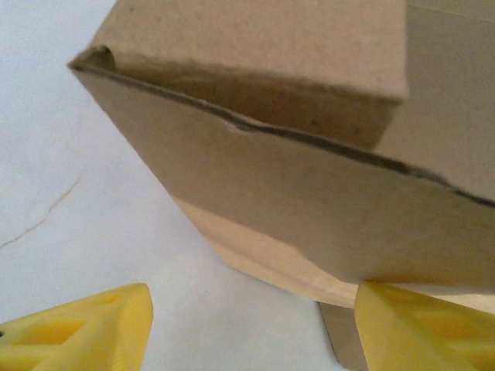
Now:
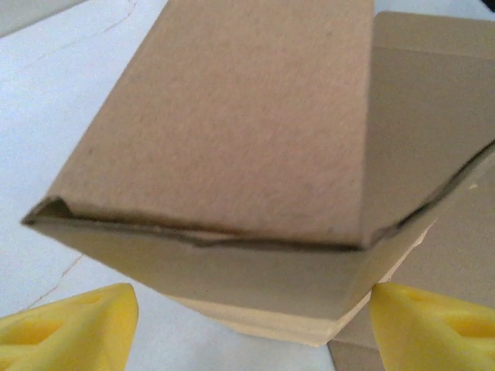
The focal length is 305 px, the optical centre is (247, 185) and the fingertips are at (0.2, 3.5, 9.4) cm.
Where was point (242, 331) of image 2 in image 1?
[231, 262]
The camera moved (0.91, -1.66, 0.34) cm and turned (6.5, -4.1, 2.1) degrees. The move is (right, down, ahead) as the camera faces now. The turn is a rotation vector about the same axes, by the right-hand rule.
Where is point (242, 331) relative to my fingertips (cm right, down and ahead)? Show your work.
In image 1: (231, 262)
Lens distortion: small
Without the rotation = (231, 262) rotated by (-6.5, 4.1, -2.1) degrees = (256, 300)
Shift in y = 300 − 331 = -31 px
Pixels from centre = 300 − 185 = 115 px
Depth = (focal length × move down − pixels from centre × move ahead) / shift = (305 × (-1.66) − 115 × 0.34) / (-31) = (-506.3 − 39.1) / (-31) = -545.4 / (-31) = 17.6 cm
Right of the camera = (x − centre x) × depth / focal length = (242 − 247) × 17.6 / 305 = -0.3 cm
Down from the camera = (y − centre y) × depth / focal length = (331 − 185) × 17.6 / 305 = 8.4 cm
Offset = (right, down, depth) − fingertips = (-0.3, 8.4, 17.6) − (0.2, 3.5, 9.4) = (-0.5, 4.9, 8.2) cm
Between the fingers? no
